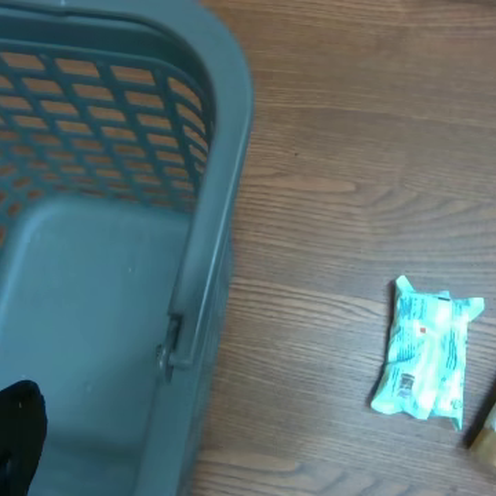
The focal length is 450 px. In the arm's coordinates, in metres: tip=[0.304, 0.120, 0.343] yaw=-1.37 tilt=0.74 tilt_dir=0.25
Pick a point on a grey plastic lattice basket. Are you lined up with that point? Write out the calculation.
Grey plastic lattice basket: pixel (42, 119)
Spot straight below the gripper: (288, 384)
Error right in the picture: about -0.175 m
Error up in the picture: about 0.184 m
Picture right, in the arm's axes = (cos(yaw), sin(yaw)) = (cos(-1.37), sin(-1.37)) = (0.199, -0.980)
Picture up, in the arm's axes = (-sin(yaw), cos(yaw)) = (0.980, 0.199)
Move = error right * picture right + error up * picture up = -0.175 * (0.199, -0.980) + 0.184 * (0.980, 0.199) = (0.145, 0.208) m
Target = tip + move = (0.304, 0.120) + (0.145, 0.208) = (0.449, 0.328) m
Length of the move = sqrt(0.145^2 + 0.208^2) = 0.254 m
Lined up (within 0.02 m)? 0.254 >= 0.02, so no
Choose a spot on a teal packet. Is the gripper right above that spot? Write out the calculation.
Teal packet: pixel (420, 386)
Spot straight below the gripper: (288, 384)
Error right in the picture: about 0.119 m
Error up in the picture: about 0.000 m
Picture right, in the arm's axes = (cos(yaw), sin(yaw)) = (cos(-1.37), sin(-1.37)) = (0.199, -0.980)
Picture up, in the arm's axes = (-sin(yaw), cos(yaw)) = (0.980, 0.199)
Move = error right * picture right + error up * picture up = 0.119 * (0.199, -0.980) + 0.000 * (0.980, 0.199) = (0.024, -0.117) m
Target = tip + move = (0.304, 0.120) + (0.024, -0.117) = (0.328, 0.003) m
Length of the move = sqrt(0.024^2 + (-0.117)^2) = 0.119 m
Lined up (within 0.02 m)? 0.119 >= 0.02, so no
